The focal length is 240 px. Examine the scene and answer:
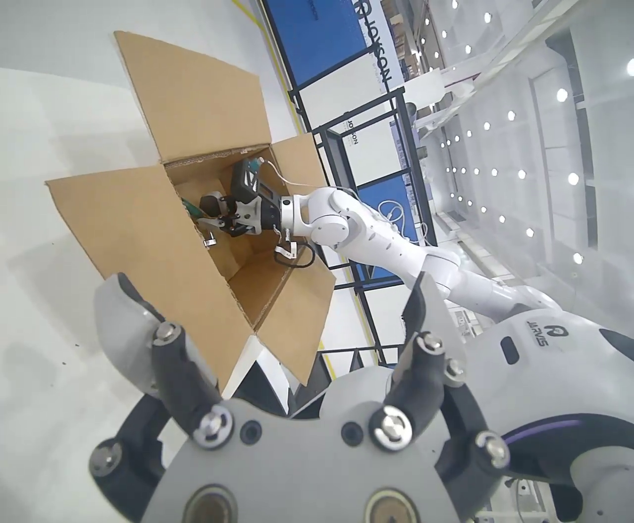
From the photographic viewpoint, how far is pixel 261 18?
266.1cm

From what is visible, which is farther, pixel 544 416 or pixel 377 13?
pixel 377 13

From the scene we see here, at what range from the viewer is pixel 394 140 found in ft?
9.112

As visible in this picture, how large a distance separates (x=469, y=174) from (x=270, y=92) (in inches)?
204.51

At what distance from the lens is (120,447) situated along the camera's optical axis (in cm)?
6.5

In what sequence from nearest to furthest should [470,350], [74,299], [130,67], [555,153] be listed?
1. [130,67]
2. [74,299]
3. [470,350]
4. [555,153]

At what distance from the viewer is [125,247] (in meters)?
0.175

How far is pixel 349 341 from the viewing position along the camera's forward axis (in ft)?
9.763

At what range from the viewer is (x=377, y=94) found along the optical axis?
105.23 inches

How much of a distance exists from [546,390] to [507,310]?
259 mm

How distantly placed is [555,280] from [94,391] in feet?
19.216

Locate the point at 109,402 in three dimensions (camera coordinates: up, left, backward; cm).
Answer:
(-17.0, 24.2, -27.9)

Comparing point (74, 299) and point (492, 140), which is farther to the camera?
point (492, 140)

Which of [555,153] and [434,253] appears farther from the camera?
[555,153]

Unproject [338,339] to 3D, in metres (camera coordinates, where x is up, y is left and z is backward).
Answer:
(-0.833, -0.398, -2.698)

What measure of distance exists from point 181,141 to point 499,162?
6.150 m

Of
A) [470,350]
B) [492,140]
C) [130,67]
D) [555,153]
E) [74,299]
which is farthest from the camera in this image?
[492,140]

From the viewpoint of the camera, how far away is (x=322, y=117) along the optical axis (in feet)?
9.657

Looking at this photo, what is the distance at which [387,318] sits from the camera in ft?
11.558

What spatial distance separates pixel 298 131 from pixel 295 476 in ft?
11.358

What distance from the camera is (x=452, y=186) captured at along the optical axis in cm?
571.4

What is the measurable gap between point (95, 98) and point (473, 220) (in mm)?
6922

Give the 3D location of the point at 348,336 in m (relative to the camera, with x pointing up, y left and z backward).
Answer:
(-0.893, -0.579, -2.991)
